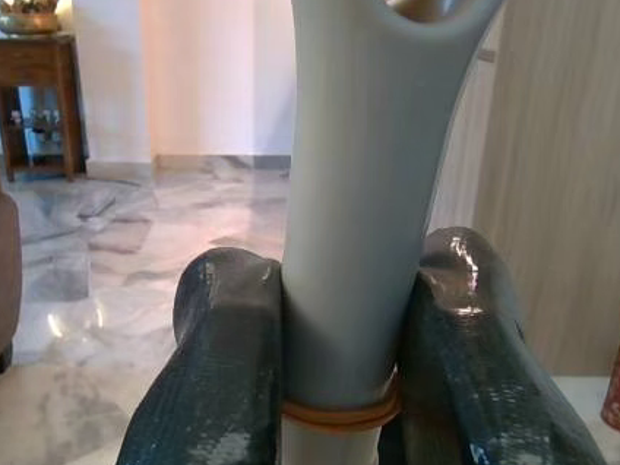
From where the picture was taken, the spot at pixel (442, 322) is about 7.7 cm away.
Judging by eye, the spot at pixel (294, 320) is 8.7 cm from the camera.
The 3D distance between the spot at pixel (370, 315) and the spot at pixel (442, 322) comes to 1.1 cm.
The camera is separated from the spot at pixel (442, 148) by 8.1 cm.
The z-distance from the camera to the spot at pixel (287, 288) is 8.8 cm.
Subtracting the depth of the spot at pixel (370, 315) from that of the spot at pixel (69, 413) gives 123.5 cm.
The distance between the camera and the spot at pixel (356, 125) comes out to 7.2 cm.
